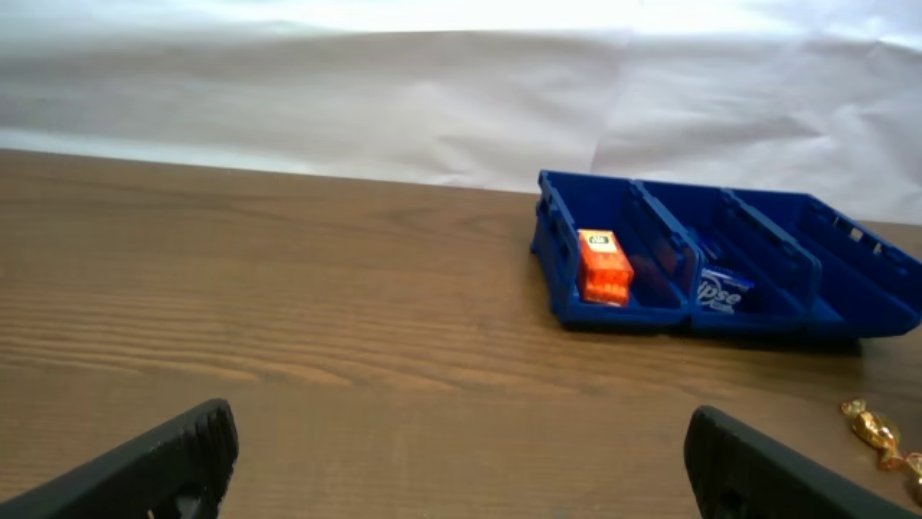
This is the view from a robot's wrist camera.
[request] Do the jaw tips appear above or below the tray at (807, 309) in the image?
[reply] below
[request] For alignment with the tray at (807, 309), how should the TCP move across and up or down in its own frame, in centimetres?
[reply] right 27.2; down 12.9
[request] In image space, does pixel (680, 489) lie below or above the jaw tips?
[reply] below
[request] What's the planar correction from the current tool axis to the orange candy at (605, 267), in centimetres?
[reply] right 11.5; down 11.1
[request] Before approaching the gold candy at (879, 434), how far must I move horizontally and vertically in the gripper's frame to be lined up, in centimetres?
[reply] right 28.2; down 17.3
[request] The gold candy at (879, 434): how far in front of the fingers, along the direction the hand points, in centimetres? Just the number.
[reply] 17.8
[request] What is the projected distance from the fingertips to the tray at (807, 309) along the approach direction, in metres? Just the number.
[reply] 0.265
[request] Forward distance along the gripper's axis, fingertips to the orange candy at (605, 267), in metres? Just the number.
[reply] 0.296
